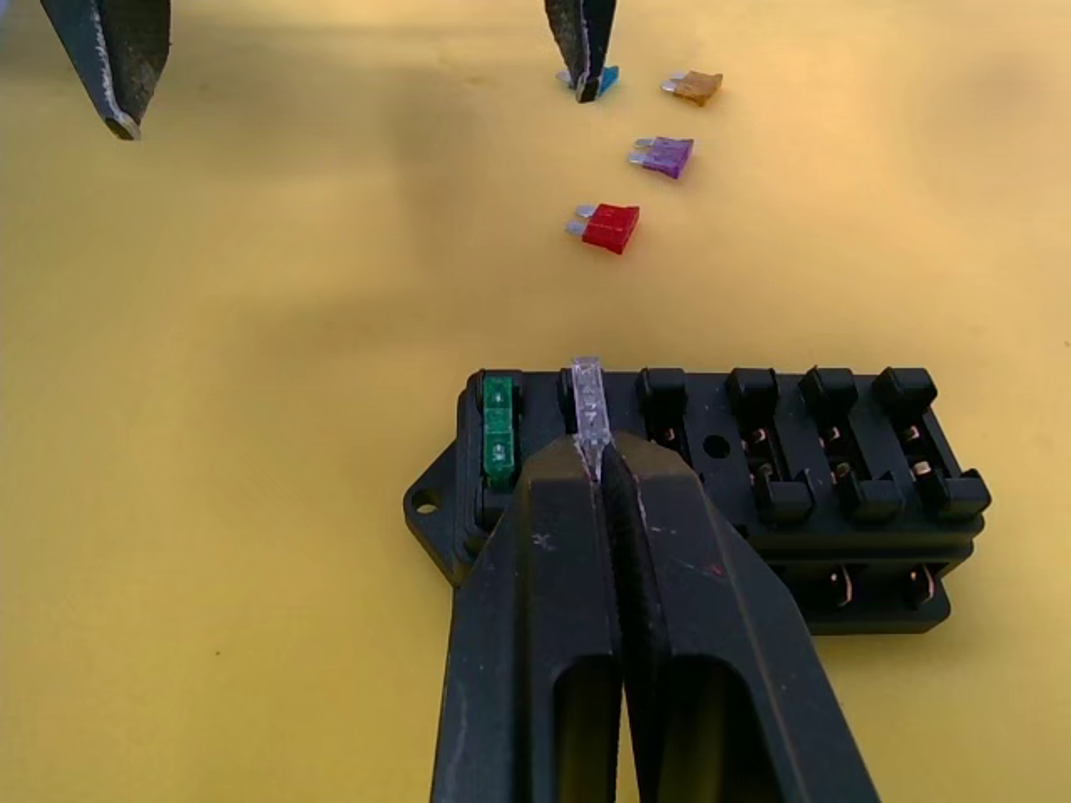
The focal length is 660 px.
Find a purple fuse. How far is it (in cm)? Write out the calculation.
Position in the image: (663, 158)
Opposite edges: (635, 142), (689, 161)
Size in the image = sqrt((689 - 635)**2 + (161 - 142)**2) = 57 px
True size ~ 2.1 cm
Distance = focal length * true size / size in the image = 660 * 2.1 / 57 = 24.3 cm
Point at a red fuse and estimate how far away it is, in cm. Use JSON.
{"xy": [608, 226], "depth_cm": 19.7}
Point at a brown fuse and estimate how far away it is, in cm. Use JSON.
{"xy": [695, 84], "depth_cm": 25.0}
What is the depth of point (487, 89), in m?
0.25
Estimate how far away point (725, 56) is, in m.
0.27
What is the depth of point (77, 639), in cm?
12.3
